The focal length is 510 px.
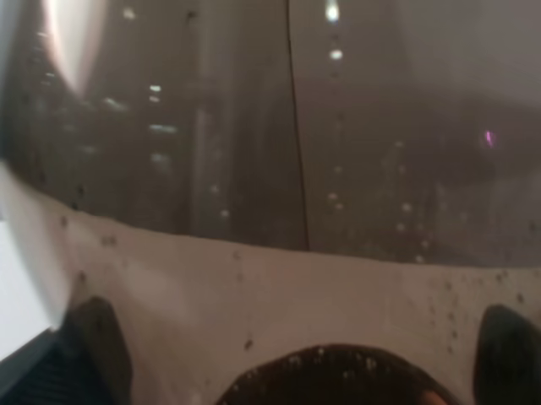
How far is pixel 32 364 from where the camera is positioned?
0.326 feet

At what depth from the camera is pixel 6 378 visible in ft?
0.30
